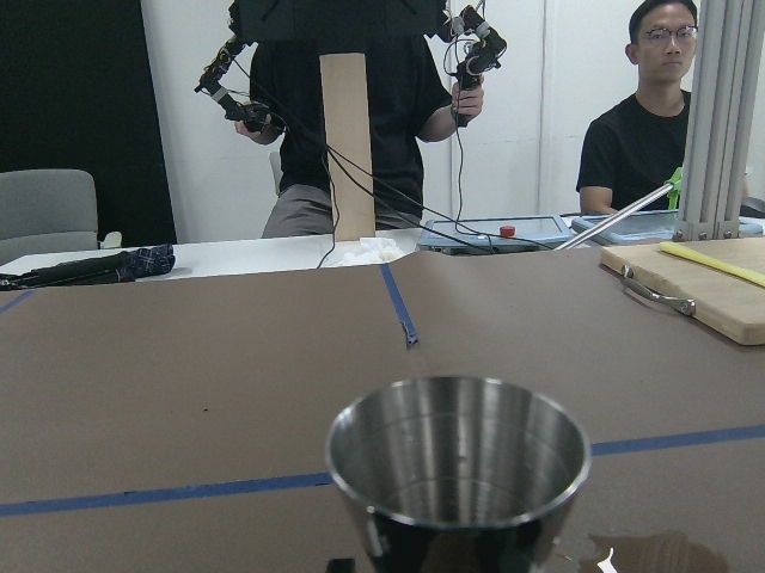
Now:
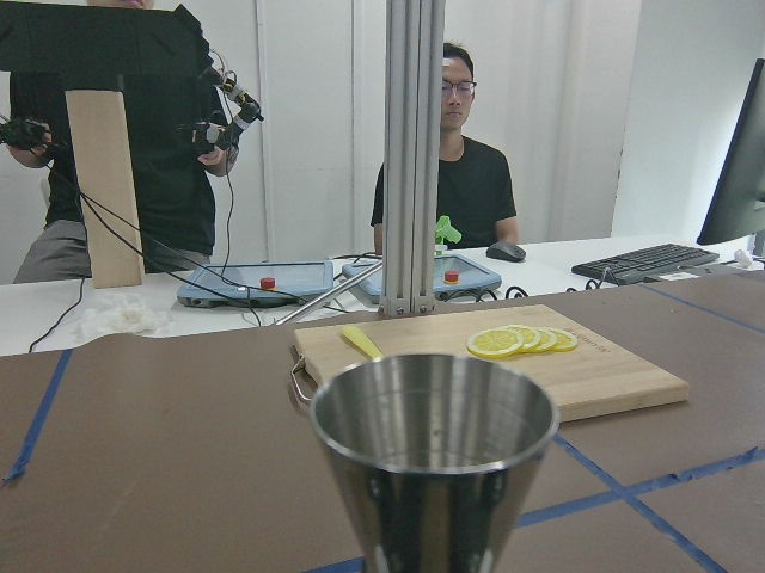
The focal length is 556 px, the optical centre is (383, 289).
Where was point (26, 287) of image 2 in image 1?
[277, 240]
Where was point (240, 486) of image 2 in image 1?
[639, 359]
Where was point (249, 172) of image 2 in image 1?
[437, 147]
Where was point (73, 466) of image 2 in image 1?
[458, 338]
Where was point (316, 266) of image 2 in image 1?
[545, 220]
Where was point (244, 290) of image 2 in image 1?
[484, 238]
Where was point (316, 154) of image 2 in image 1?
[503, 126]
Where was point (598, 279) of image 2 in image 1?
out of view
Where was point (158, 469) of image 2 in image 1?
[542, 344]
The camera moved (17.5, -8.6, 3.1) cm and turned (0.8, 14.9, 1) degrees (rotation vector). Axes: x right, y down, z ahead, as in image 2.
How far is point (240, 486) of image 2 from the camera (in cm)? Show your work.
Match in image 1: (639, 359)
Lens distortion: small
Corrected for the turn = (639, 359) rotated by (-0.8, -14.9, -1) degrees = (481, 358)
Parallax in x = 481 - 240 = 241 px
Pixels from centre = 481 - 383 = 98 px
Depth = (focal length * move right - pixels from centre * move ahead) / parallax = (556 * 17.5 - 98 * 3.1) / 241 = (9730 - 303.8) / 241 = 9426.2 / 241 = 39.1 cm
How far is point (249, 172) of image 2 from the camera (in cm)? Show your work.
Match in image 1: (437, 147)
Lens distortion: small
Corrected for the turn = (437, 147) rotated by (-0.8, -14.9, -1) degrees = (289, 154)
Parallax in x = 289 - 249 = 40 px
Pixels from centre = 289 - 383 = -94 px
Depth = (focal length * move right - pixels from centre * move ahead) / parallax = (556 * 17.5 - (-94) * 3.1) / 40 = (9730 - (-291.4)) / 40 = 10021.4 / 40 = 250.5 cm
